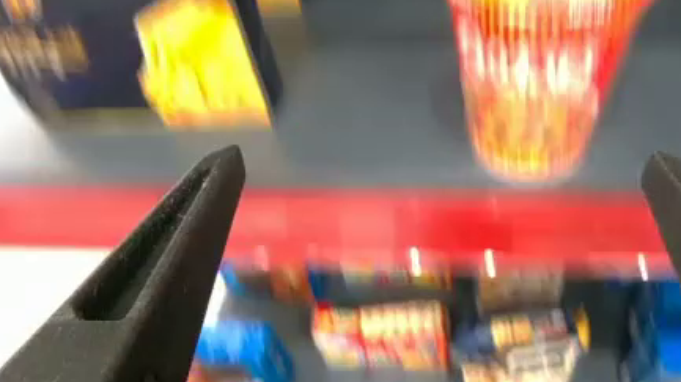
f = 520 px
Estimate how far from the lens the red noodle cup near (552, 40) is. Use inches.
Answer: 7.6 inches
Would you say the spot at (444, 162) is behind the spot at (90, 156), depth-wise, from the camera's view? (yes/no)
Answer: no
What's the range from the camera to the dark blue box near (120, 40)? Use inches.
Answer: 11.6 inches
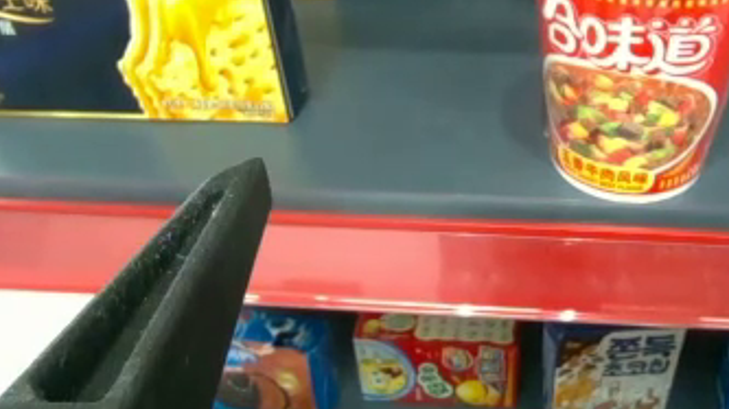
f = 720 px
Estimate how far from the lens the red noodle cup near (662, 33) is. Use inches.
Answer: 8.8 inches
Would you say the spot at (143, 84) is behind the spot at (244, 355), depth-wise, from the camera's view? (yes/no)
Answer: no
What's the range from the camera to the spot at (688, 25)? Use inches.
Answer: 8.6 inches
